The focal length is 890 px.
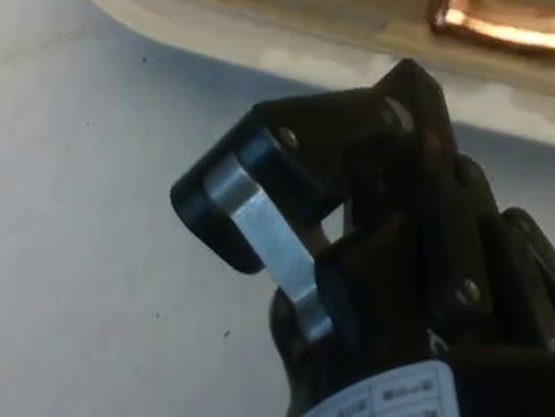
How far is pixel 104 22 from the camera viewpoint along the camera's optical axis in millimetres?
478

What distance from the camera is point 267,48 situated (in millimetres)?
335

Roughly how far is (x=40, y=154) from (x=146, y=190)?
0.061m

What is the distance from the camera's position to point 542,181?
465mm

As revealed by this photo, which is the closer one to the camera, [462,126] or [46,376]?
[462,126]

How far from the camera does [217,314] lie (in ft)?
1.628

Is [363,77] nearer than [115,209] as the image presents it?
Yes

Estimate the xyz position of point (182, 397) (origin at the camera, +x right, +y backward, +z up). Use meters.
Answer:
(-0.054, -0.506, -0.107)

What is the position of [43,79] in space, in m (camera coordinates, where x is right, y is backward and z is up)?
(-0.125, -0.486, 0.069)

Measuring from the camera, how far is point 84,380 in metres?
0.510

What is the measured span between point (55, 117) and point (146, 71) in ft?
0.185

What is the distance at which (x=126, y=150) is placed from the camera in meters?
0.488

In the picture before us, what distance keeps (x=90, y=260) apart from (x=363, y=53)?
23.0 centimetres

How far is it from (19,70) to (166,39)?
183 millimetres

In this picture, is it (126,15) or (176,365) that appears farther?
(176,365)

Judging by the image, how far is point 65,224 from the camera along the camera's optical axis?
1.632ft

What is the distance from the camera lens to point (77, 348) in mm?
508
